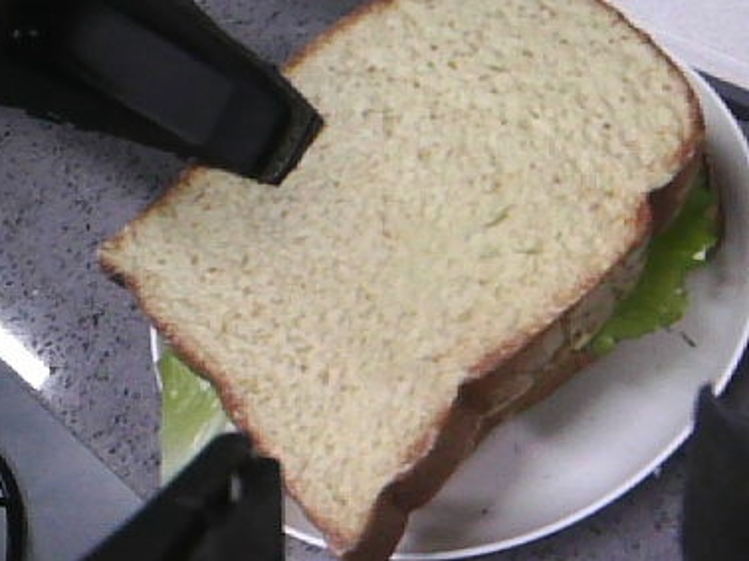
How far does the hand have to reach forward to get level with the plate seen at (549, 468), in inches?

5 inches.

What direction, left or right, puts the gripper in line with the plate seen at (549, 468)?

Right.

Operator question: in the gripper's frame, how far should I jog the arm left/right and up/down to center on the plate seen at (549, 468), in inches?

Right: 1 inch / down: 3 inches.

